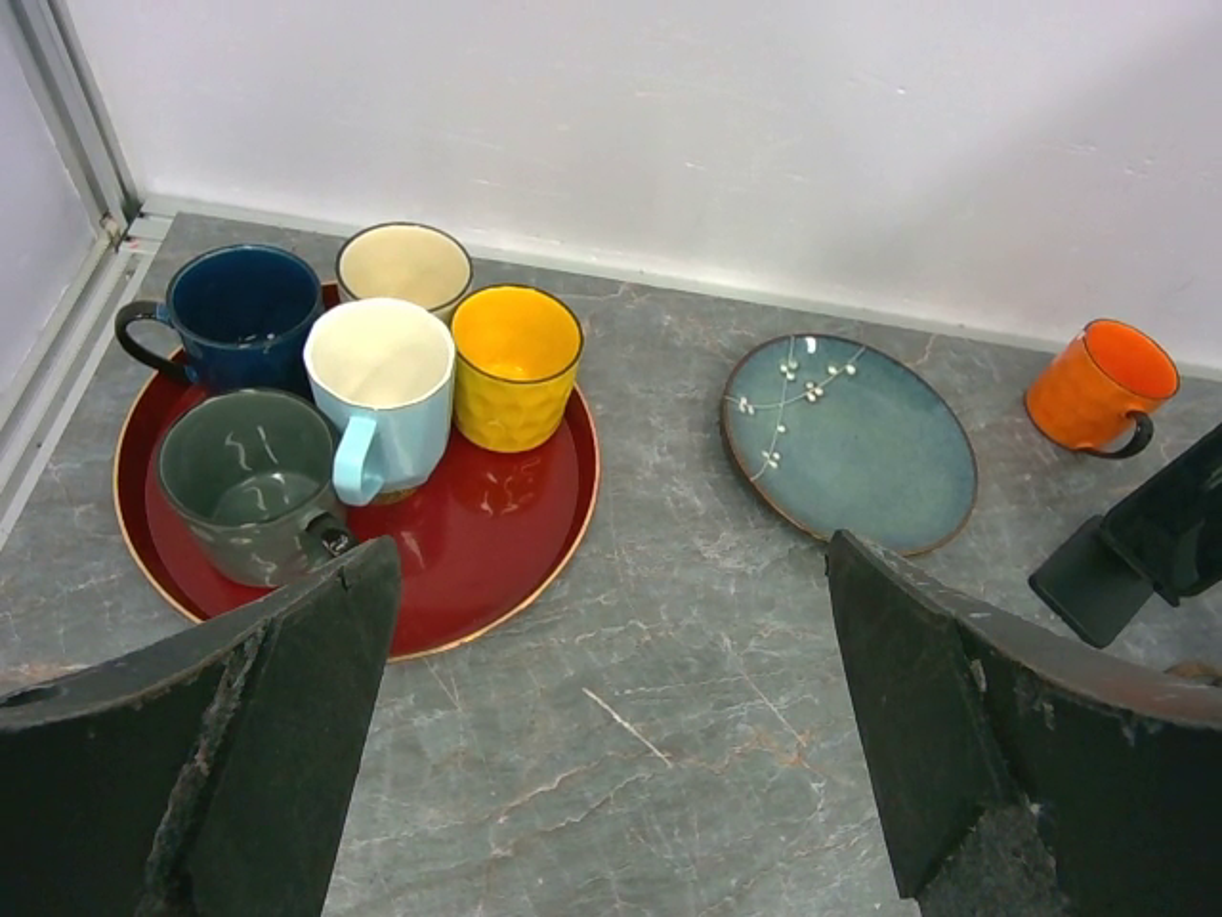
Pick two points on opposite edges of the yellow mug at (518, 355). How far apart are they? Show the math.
True span ~ 11.2 cm
Edge pixels: (518, 287), (518, 451)
Apparent span = 451 - 287 = 164 px
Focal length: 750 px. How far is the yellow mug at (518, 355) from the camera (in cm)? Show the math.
Distance = focal length * true span / apparent span = 750 * 11.2 / 164 = 51.2 cm
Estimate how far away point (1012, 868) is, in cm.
8.0
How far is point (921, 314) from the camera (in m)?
0.750
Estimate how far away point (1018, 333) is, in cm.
76.8
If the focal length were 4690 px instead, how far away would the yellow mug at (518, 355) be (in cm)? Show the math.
Distance = focal length * true span / apparent span = 4690 * 11.2 / 164 = 320.3 cm
